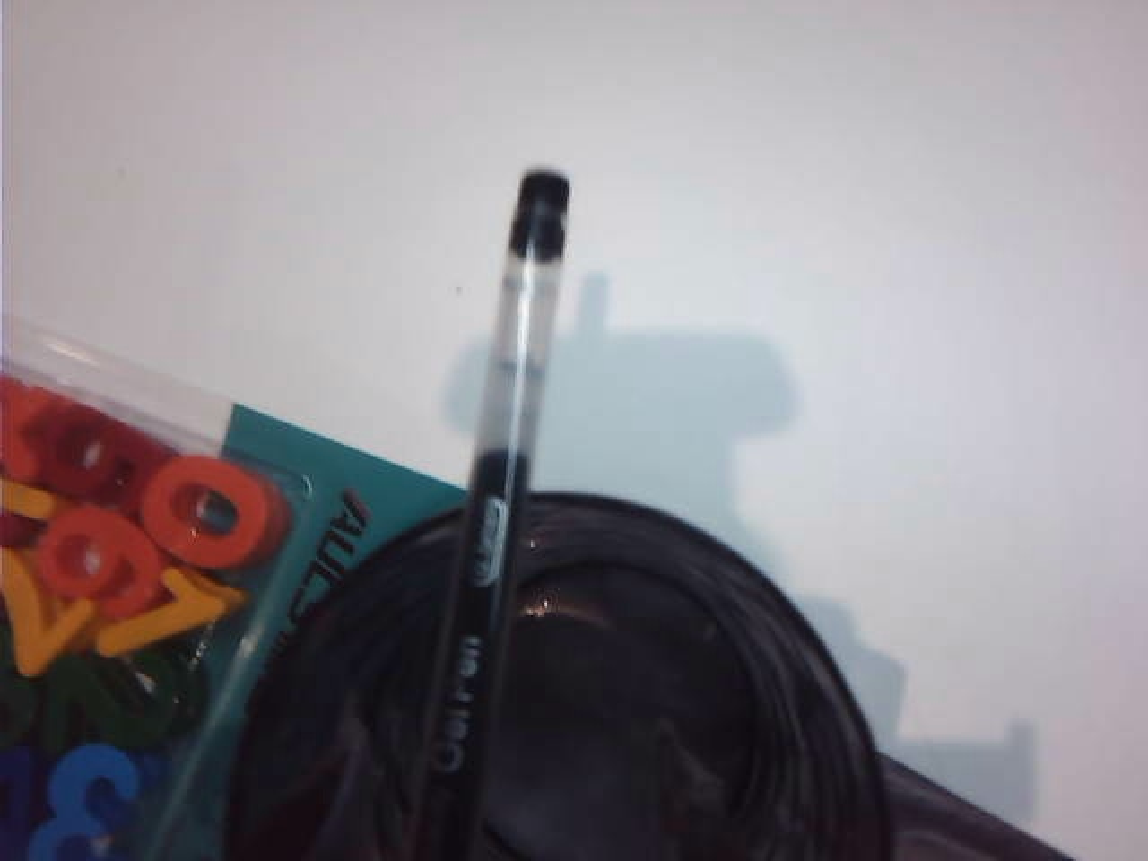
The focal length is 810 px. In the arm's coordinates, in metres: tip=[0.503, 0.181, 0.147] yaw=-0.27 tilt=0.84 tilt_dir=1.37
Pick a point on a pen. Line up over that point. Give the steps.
Pen: pixel (479, 591)
Spot straight below the gripper: (508, 745)
Offset right in the image ≈ -0.003 m
Offset up in the image ≈ 0.017 m
Image right, in the arm's axes = (cos(yaw), sin(yaw)) = (cos(-0.27), sin(-0.27)) = (0.964, -0.267)
Image up, in the arm's axes = (-sin(yaw), cos(yaw)) = (0.267, 0.964)
Move = offset right × image right + offset up × image up = -0.003 × (0.964, -0.267) + 0.017 × (0.267, 0.964) = (0.002, 0.017) m
New position = tip + move = (0.503, 0.181) + (0.002, 0.017) = (0.505, 0.198) m
Distance to move = √(0.002² + 0.017²) = 0.017 m
Lined up before the move (within 0.02 m)? 0.017 < 0.02, so yes
